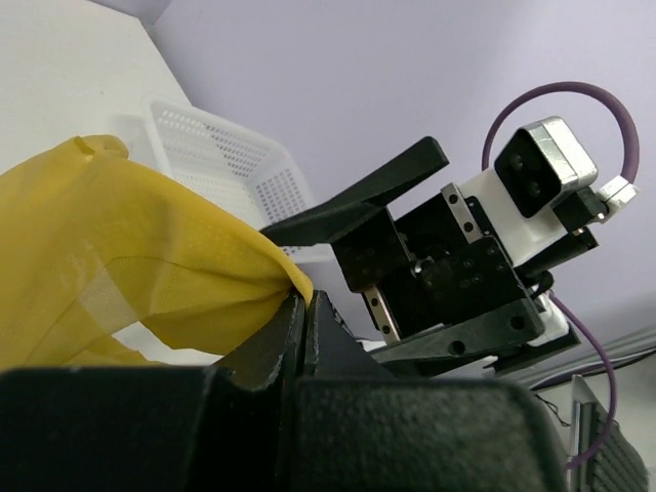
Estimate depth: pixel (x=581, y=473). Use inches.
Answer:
21.3 in
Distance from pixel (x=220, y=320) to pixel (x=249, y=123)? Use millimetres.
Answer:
741 mm
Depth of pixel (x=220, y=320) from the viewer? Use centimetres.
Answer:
16.2 cm
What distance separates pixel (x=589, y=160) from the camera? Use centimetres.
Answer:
20.0 cm
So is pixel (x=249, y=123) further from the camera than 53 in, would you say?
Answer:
No
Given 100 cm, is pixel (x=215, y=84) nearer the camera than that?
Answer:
Yes
